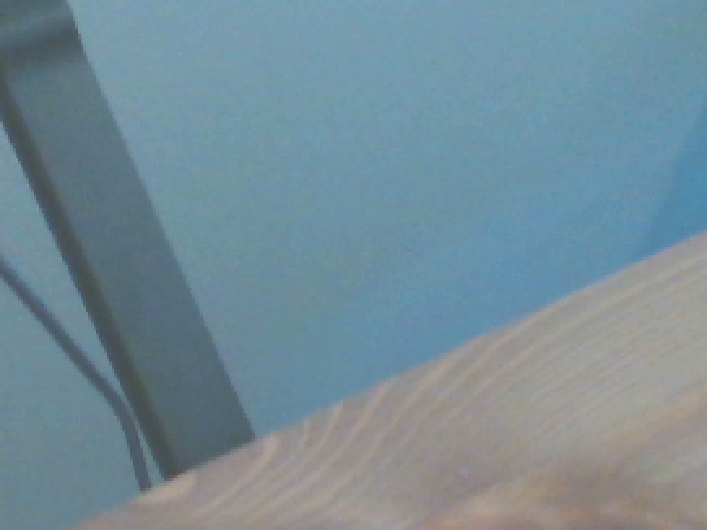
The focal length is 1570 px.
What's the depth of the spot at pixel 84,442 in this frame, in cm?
approximately 82 cm
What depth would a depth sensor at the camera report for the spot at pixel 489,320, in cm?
approximately 96 cm
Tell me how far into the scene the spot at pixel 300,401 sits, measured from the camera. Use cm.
approximately 90 cm
